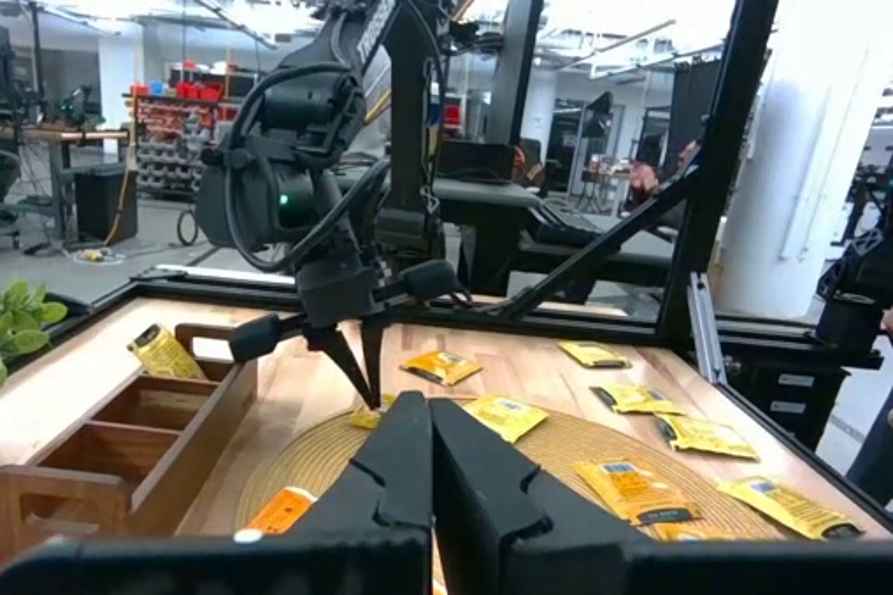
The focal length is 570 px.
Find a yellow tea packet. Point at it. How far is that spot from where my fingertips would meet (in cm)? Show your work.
Where the fingertips would meet: at (434, 420), depth ~ 11.0 cm
Yellow tea packet: at (702, 436), depth ~ 55.6 cm
Forward = object depth - fingertip depth = 55.6 - 11.0 = 44.6 cm
Right of the fingertips ~ 30.6 cm
Down from the fingertips ~ 9.4 cm
Straight-line distance = sqrt(forward**2 + right**2 + down**2) = sqrt(44.6**2 + 30.6**2 + 9.4**2) = 54.9 cm
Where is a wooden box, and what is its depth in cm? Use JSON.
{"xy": [109, 483], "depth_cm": 29.8}
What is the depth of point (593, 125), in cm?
409.1
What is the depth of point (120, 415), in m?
0.425
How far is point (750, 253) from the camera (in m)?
3.143
